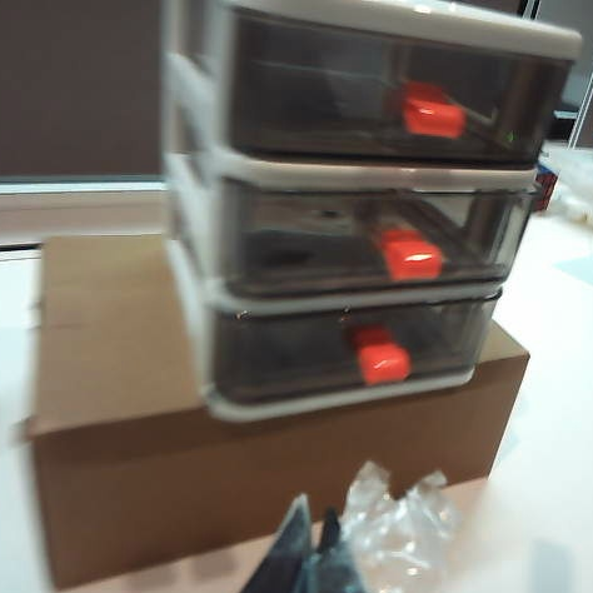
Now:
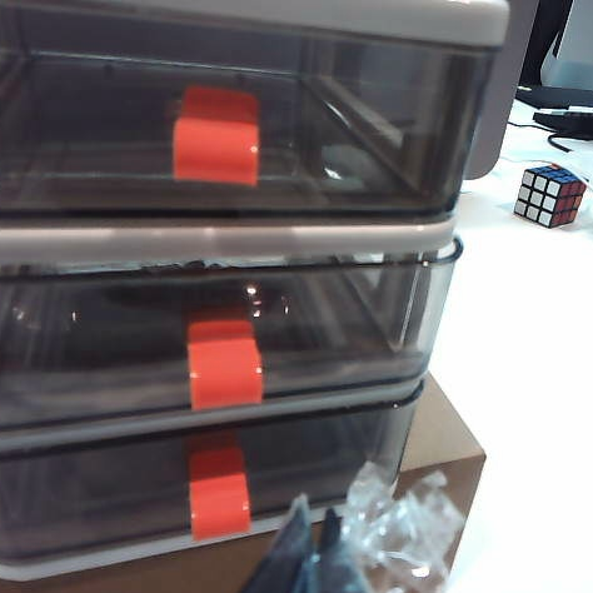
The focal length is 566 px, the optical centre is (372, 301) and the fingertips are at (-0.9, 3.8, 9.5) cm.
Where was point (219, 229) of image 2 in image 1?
[412, 168]
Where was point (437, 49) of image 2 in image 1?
[537, 62]
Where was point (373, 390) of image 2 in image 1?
[477, 286]
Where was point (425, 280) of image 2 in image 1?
[509, 213]
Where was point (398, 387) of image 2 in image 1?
[492, 285]
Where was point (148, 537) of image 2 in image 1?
[331, 390]
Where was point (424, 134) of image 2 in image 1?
[514, 116]
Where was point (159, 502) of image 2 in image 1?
[335, 367]
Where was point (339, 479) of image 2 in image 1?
[438, 361]
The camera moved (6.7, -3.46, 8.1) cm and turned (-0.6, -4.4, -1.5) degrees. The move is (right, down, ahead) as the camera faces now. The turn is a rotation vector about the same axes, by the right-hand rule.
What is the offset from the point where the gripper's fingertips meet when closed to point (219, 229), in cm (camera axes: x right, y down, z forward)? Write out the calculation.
In image 1: (412, 168)
Lens distortion: small
With the camera's turn undone = (412, 168) rotated by (0.6, 4.4, 1.5) degrees = (460, 162)
Shift in x = 460 - 219 = 241 px
Pixels from centre = 460 - 372 = 88 px
Depth = (focal length × move right - pixels from centre × move ahead) / shift = (566 × 6.7 - 88 × 8.1) / 241 = (3792.2 - 712.8) / 241 = 3079.4 / 241 = 12.8 cm
Right of the camera = (x - centre x) × depth / focal length = (219 - 372) × 12.8 / 566 = -3.5 cm
Down from the camera = (y - centre y) × depth / focal length = (229 - 301) × 12.8 / 566 = -1.6 cm
Offset = (right, down, depth) - fingertips = (-3.5, -1.6, 12.8) - (-0.9, 3.8, 9.5) = (-2.6, -5.4, 3.3) cm
Between the fingers? no
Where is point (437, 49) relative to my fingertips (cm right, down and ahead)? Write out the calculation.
In image 1: (537, 62)
Lens distortion: small
With the camera's turn undone = (537, 62) rotated by (0.6, 4.4, 1.5) degrees = (593, 54)
Shift in x = 593 - 437 = 156 px
Pixels from centre = 593 - 372 = 221 px
Depth = (focal length × move right - pixels from centre × move ahead) / shift = (566 × 6.7 - 221 × 8.1) / 156 = (3792.2 - 1790.1) / 156 = 2002.1 / 156 = 12.8 cm
Right of the camera = (x - centre x) × depth / focal length = (437 - 372) × 12.8 / 566 = 1.5 cm
Down from the camera = (y - centre y) × depth / focal length = (49 - 301) × 12.8 / 566 = -5.7 cm
Offset = (right, down, depth) - fingertips = (1.5, -5.7, 12.8) - (-0.9, 3.8, 9.5) = (2.4, -9.5, 3.3) cm
Between the fingers? no
